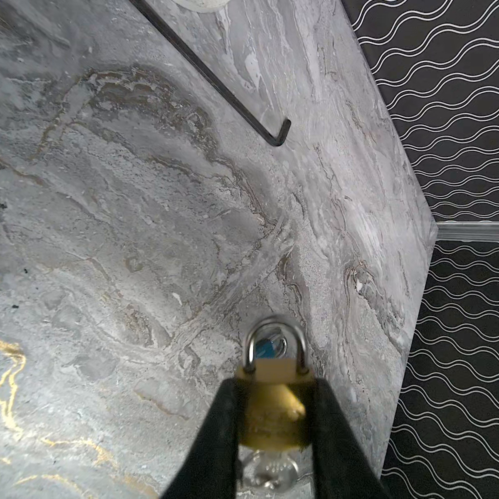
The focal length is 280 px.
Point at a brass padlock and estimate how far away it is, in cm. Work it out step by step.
Location: (277, 381)
Edges: (240, 385), (314, 381)
Span in the image = sqrt((314 - 240)^2 + (385 - 381)^2) = 74 px
Actual span ≈ 2.3 cm
Distance from the camera = focal length * actual span / span in the image = 280 * 2.3 / 74 = 8.7 cm
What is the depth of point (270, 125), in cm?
33.7
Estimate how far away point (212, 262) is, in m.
0.288
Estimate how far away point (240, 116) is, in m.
0.307
